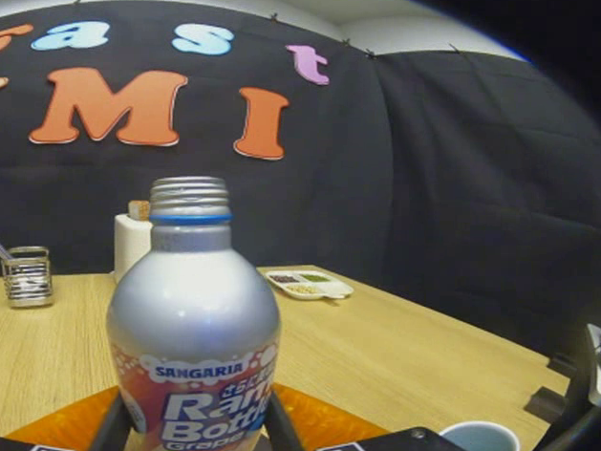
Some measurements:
Point to a utensil holder, then give the depth in millimetres. Answer: 29,276, 308 millimetres
The spot at pixel 98,150 is how far from the camera? Answer: The camera sees the spot at pixel 98,150 at a depth of 555 millimetres.
The small tray and the spot at pixel 188,288: which of them is farther from the lens? Answer: Looking at the small tray and the spot at pixel 188,288, the one further back is the small tray.
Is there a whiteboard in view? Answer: No.
Locate the upright silver bottle and estimate the distance from the camera (millimetres). Answer: 192,344, 80 millimetres
The spot at pixel 153,305 — depth? Answer: The z-distance from the camera to the spot at pixel 153,305 is 82 millimetres.
